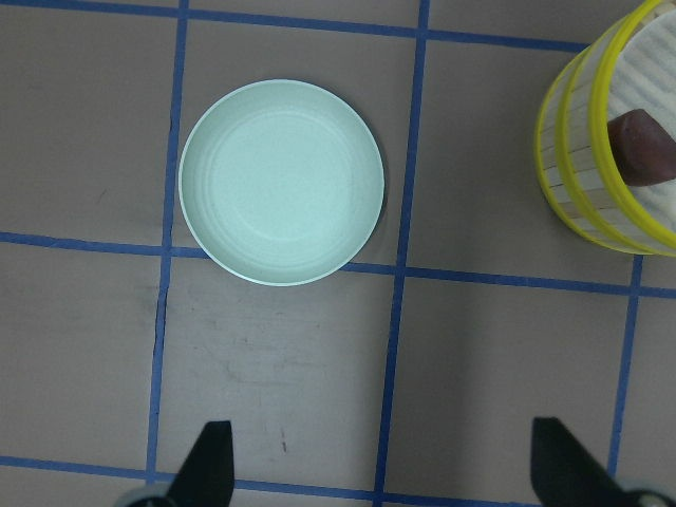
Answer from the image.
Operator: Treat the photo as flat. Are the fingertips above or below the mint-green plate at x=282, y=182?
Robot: Below.
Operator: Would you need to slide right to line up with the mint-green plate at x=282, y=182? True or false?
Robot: False.
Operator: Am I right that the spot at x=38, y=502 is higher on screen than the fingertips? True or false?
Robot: False.
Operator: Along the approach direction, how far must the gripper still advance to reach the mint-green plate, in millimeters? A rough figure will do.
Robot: 348 millimeters.
